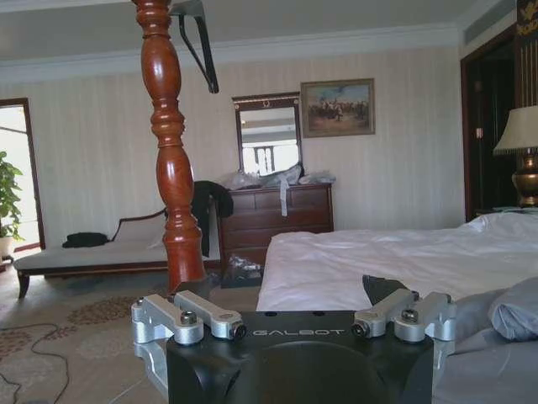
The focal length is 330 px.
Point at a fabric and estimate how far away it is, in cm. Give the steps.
Location: (513, 313)
Edge pixels: (512, 287), (512, 339)
Size in the image = 339 − 287 = 52 px
Real size ≈ 8.6 cm
Distance from the camera = focal length × real size ÷ size in the image = 330 × 8.6 ÷ 52 = 54.6 cm
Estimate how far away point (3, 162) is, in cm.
474.9
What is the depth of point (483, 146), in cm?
354.3
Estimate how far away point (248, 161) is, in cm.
373.3
